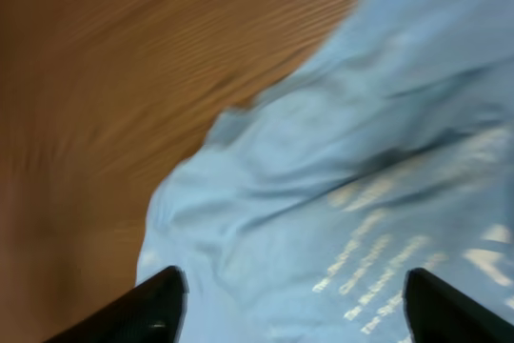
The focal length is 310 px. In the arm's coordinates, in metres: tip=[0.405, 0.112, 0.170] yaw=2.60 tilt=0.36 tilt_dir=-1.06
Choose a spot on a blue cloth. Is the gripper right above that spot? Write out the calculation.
Blue cloth: pixel (409, 160)
Where the gripper would land: (362, 162)
Offset right in the image ≈ 0.037 m
Offset up in the image ≈ 0.005 m
Image right, in the arm's axes = (cos(yaw), sin(yaw)) = (cos(2.60), sin(2.60)) = (-0.857, 0.516)
Image up, in the arm's axes = (-sin(yaw), cos(yaw)) = (-0.516, -0.857)
Move = offset right · image right + offset up · image up = 0.037 · (-0.857, 0.516) + 0.005 · (-0.516, -0.857) = (-0.034, 0.015) m
New position = tip + move = (0.405, 0.112) + (-0.034, 0.015) = (0.371, 0.127) m
Distance to move = √((-0.034)² + 0.015²) = 0.037 m
Lined up (within 0.02 m)? 0.037 ≥ 0.02, so no
